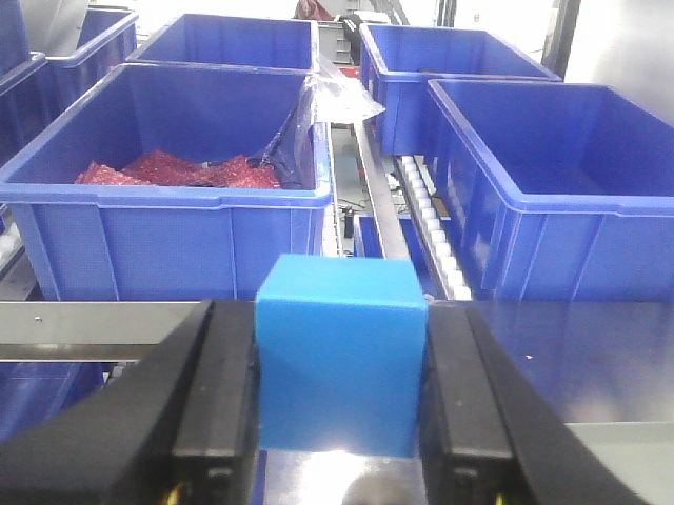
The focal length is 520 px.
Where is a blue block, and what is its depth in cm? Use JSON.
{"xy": [339, 358], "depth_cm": 10.2}
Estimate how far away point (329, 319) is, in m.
0.099
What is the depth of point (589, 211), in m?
0.565
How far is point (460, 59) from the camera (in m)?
1.331
